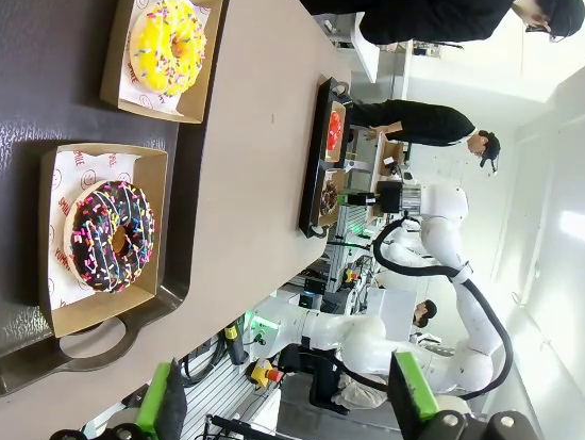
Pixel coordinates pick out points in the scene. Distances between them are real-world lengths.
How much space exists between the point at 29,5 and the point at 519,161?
5145 mm

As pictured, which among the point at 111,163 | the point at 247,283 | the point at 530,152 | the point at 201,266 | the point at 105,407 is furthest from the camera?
the point at 530,152

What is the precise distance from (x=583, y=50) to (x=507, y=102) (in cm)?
118.1

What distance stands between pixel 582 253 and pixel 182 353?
3456 mm

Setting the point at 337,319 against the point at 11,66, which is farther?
the point at 337,319

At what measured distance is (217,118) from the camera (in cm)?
49.7

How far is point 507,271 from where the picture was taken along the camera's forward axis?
436.1cm

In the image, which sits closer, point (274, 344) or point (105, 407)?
point (105, 407)

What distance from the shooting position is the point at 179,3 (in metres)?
0.307

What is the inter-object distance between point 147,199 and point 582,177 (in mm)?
3815

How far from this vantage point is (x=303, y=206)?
2.983 ft

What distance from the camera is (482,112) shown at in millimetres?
4224

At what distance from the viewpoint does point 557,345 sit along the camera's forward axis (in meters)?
2.727

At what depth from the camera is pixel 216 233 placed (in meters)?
0.555

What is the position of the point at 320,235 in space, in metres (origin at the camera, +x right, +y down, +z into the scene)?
(0.077, 0.043, 1.051)

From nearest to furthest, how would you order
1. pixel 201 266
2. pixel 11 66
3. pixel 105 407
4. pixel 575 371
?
pixel 11 66 → pixel 105 407 → pixel 201 266 → pixel 575 371

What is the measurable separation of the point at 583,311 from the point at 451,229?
261.4 cm

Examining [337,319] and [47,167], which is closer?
[47,167]

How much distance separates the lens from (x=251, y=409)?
1.189 metres

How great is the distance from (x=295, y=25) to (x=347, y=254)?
2174 millimetres

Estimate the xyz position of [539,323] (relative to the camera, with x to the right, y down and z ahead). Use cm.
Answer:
(247.6, 100.4, 320.6)

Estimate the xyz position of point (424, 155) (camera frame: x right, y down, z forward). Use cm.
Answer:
(165.6, -82.6, 460.5)

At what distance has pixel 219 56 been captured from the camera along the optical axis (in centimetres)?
46.8
